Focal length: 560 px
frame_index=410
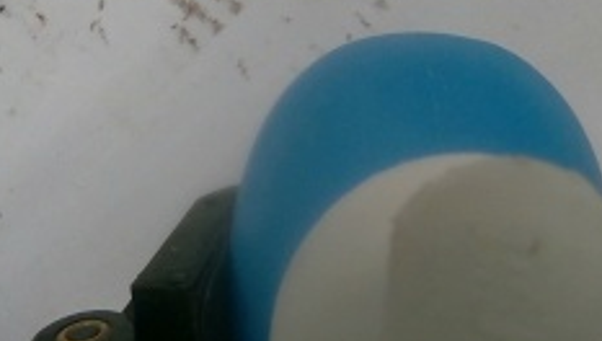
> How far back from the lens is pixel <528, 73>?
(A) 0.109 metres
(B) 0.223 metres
B
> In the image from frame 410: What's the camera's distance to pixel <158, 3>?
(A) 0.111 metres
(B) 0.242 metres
B
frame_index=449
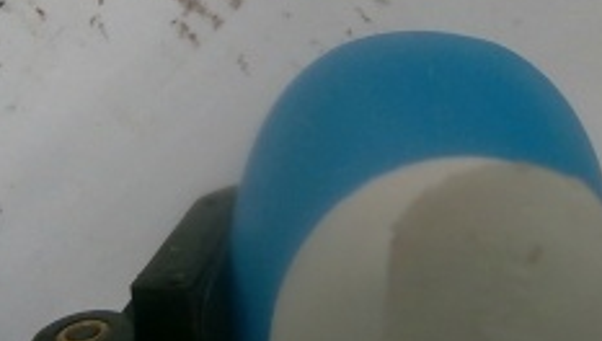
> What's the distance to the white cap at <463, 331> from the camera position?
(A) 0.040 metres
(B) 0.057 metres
B
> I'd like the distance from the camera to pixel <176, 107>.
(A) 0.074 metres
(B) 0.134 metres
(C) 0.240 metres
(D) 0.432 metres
C
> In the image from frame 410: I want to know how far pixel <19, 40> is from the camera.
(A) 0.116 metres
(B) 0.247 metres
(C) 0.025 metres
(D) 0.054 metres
B
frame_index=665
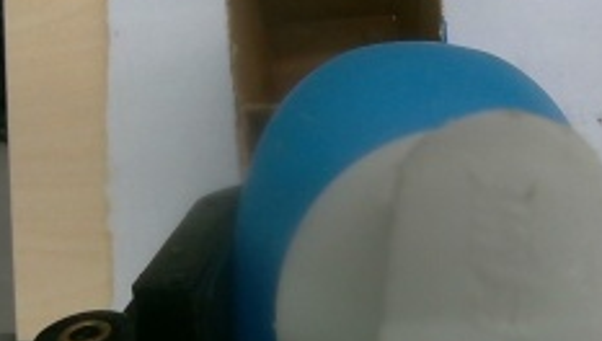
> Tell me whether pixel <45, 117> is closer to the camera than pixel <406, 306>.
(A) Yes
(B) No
B
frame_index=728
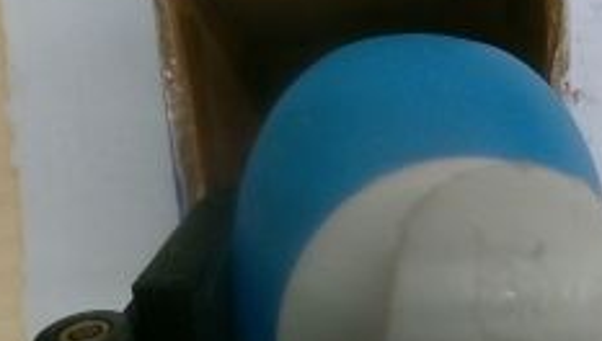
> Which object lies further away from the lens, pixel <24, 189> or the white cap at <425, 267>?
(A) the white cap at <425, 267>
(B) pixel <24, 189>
B
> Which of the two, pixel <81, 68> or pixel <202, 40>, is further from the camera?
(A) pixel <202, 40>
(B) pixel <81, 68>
B
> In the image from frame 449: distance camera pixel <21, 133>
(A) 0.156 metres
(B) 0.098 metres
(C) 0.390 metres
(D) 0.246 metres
D
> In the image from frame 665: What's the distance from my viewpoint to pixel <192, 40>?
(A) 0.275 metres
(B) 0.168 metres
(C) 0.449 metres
C
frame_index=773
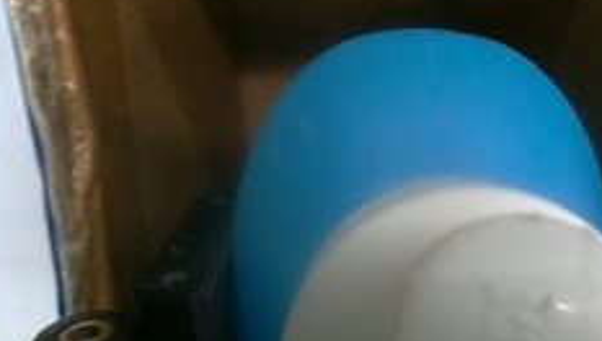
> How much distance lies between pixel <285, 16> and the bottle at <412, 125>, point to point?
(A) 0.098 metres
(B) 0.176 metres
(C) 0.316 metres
B
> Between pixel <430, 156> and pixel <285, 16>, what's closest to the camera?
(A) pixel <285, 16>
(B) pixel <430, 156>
B
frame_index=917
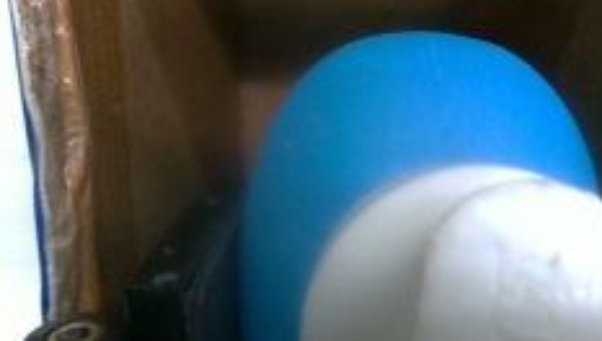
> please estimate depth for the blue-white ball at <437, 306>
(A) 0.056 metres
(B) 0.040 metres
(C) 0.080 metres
A
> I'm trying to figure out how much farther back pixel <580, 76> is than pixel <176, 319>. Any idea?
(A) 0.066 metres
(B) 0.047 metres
B
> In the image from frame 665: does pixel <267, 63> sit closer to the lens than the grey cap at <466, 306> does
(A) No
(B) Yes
A
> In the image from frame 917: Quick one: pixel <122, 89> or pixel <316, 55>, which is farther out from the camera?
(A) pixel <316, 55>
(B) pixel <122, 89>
A
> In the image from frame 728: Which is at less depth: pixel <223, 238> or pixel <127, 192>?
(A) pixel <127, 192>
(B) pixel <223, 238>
B
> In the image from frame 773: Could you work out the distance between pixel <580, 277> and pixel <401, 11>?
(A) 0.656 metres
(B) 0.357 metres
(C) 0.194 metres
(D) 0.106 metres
C
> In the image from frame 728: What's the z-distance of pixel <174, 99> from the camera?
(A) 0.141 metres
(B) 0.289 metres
A
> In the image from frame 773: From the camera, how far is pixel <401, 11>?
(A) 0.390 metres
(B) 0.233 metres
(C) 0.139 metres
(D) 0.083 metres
B
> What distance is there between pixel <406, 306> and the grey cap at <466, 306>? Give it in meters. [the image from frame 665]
0.006 metres
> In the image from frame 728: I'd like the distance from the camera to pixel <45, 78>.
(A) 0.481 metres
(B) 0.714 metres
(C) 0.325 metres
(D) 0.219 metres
C
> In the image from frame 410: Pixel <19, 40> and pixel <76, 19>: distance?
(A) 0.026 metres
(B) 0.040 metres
A
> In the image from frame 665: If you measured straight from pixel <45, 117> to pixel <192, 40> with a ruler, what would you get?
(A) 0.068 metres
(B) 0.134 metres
B
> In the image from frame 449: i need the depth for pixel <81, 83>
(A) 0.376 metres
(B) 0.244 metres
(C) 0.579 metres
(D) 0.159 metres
B
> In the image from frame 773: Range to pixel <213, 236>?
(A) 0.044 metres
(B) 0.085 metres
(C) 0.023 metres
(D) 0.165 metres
B
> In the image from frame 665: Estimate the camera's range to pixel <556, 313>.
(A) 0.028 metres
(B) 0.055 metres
B
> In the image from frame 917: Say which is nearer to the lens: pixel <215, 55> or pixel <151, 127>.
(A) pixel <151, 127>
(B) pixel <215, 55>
A
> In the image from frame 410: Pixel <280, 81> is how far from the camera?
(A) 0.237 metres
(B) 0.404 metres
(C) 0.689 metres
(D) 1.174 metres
A
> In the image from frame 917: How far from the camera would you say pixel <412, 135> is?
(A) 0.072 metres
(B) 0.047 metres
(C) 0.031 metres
A
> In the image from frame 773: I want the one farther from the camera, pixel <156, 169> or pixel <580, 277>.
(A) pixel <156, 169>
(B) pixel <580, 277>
A
